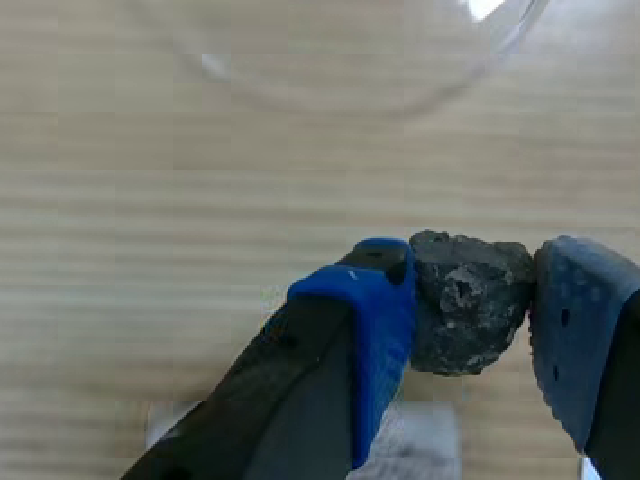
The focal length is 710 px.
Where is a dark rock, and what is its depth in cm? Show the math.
Position in the image: (473, 284)
Edges: (472, 239), (472, 372)
Apparent size = 372 − 239 = 133 px
Actual size ≈ 2.8 cm
Depth = focal length × actual size / apparent size = 710 × 2.8 / 133 = 14.9 cm
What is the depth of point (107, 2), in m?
0.14
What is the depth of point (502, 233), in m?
0.16
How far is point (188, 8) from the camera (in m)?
0.14
